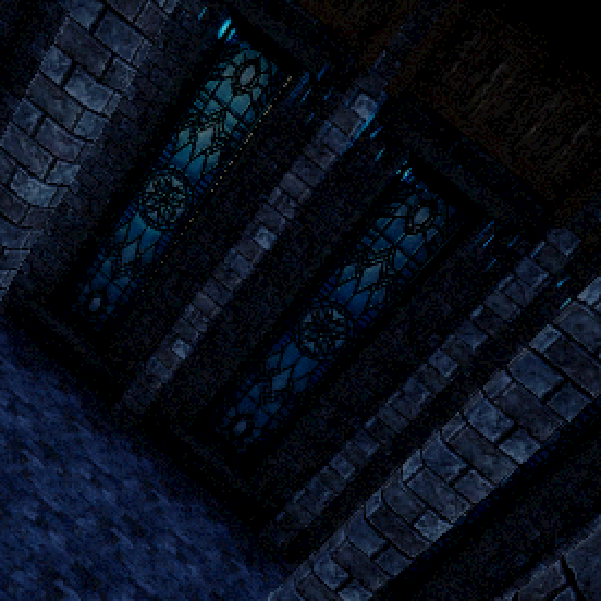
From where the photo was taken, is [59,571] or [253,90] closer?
[59,571]

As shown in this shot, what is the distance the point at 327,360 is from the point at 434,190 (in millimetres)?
2580

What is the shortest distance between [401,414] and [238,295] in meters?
2.85

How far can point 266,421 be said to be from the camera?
10678 millimetres

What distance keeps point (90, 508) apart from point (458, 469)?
4866mm

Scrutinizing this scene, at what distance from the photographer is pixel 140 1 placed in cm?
518

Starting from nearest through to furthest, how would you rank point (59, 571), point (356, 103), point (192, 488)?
1. point (59, 571)
2. point (356, 103)
3. point (192, 488)

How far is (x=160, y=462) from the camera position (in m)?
10.3

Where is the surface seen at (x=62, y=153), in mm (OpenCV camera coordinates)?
(-1816, -1090, 5358)

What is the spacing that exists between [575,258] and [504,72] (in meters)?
2.35

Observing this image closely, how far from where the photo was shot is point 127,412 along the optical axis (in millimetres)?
10437

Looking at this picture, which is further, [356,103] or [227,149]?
[227,149]

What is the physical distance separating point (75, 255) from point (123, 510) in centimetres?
416

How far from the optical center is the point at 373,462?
10267 mm

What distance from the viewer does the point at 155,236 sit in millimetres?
10716

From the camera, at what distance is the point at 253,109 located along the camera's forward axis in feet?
34.2

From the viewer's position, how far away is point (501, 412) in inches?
200

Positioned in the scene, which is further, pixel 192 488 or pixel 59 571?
pixel 192 488

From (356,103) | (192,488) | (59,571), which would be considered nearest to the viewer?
(59,571)

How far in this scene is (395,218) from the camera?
33.7ft

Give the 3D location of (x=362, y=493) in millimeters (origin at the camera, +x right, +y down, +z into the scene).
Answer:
(891, 2850, 10317)

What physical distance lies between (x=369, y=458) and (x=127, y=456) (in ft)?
11.4

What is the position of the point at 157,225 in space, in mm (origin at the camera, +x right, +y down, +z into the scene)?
(-2182, -1086, 10695)
